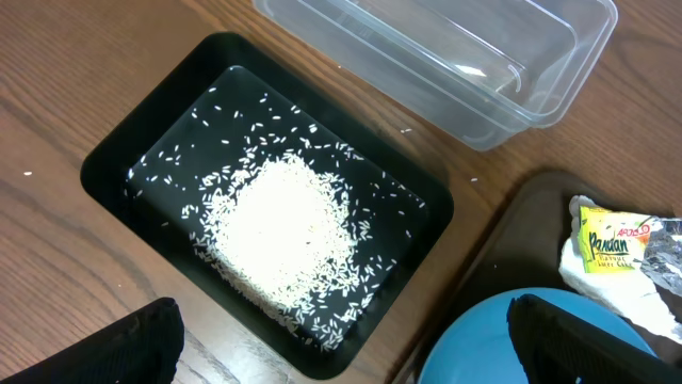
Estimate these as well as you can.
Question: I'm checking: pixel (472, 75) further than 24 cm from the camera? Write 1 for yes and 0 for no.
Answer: 1

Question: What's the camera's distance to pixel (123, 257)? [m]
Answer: The distance between the lens and pixel (123, 257) is 0.307 m.

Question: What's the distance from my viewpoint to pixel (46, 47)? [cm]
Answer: The estimated depth of pixel (46, 47) from the camera is 34.5 cm.

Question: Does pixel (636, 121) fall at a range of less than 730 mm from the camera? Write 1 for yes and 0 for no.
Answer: 1

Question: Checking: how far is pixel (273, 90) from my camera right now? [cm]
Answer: Measured from the camera, pixel (273, 90) is 34.3 cm away.

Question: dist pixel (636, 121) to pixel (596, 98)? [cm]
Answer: The distance of pixel (636, 121) from pixel (596, 98) is about 4.7 cm.

